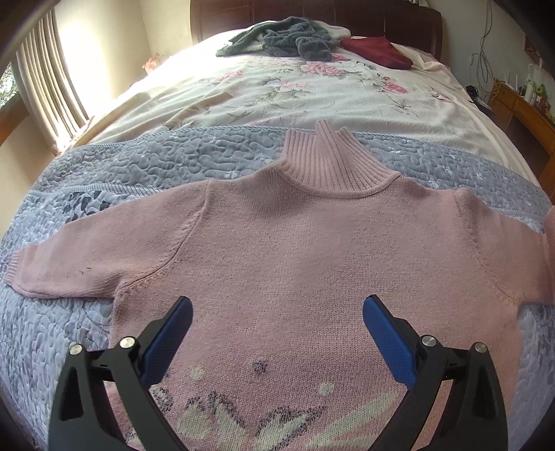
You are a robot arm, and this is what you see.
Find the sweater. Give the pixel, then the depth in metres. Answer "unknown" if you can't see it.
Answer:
[312, 264], 0.202 m
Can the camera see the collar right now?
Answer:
yes
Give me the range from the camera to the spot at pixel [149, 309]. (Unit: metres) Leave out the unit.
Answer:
0.174
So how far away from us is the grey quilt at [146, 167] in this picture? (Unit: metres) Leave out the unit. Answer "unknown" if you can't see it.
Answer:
0.298
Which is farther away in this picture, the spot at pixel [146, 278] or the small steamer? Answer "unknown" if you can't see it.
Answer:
unknown
